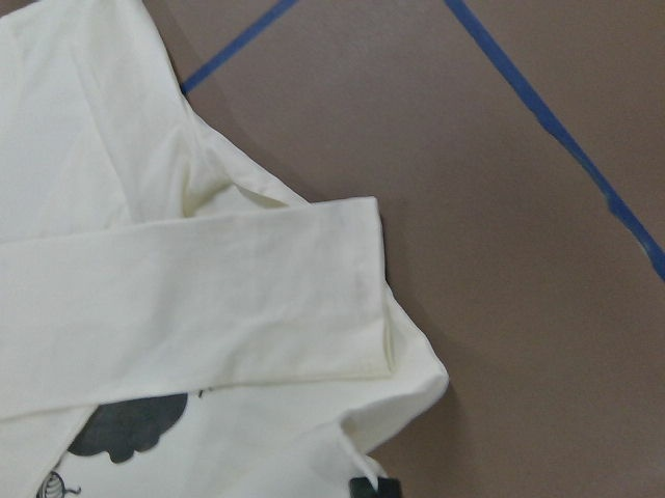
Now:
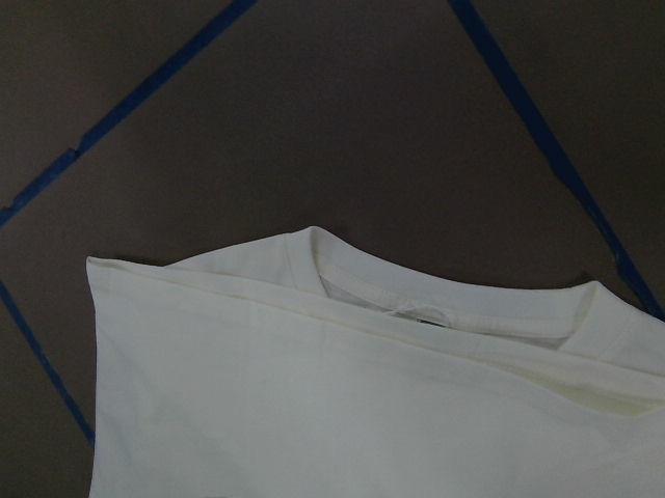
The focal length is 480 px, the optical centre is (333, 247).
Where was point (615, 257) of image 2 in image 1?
[605, 198]
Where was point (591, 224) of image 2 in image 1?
[580, 170]
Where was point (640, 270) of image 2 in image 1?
[629, 208]
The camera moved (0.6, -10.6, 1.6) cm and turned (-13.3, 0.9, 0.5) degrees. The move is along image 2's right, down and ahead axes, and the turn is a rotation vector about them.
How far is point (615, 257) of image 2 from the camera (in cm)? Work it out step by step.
Match in image 1: (605, 198)
Lens distortion: small
With the camera's turn undone = (605, 198) rotated by (13.3, -0.9, -0.5) degrees = (608, 79)
Parallax in y = 79 − 257 = -178 px
Pixels from centre = 79 − 247 = -168 px
Depth = (focal length × move down − pixels from centre × move ahead) / parallax = (480 × (-10.6) − (-168) × 1.6) / (-178) = (-5088 − (-268.8)) / (-178) = -4819.2 / (-178) = 27.1 cm
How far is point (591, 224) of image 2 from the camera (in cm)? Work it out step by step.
Match in image 1: (580, 170)
Lens distortion: small
With the camera's turn undone = (580, 170) rotated by (13.3, -0.9, -0.5) degrees = (586, 48)
Parallax in y = 48 − 224 = -176 px
Pixels from centre = 48 − 247 = -199 px
Depth = (focal length × move down − pixels from centre × move ahead) / parallax = (480 × (-10.6) − (-199) × 1.6) / (-176) = (-5088 − (-318.4)) / (-176) = -4769.6 / (-176) = 27.1 cm
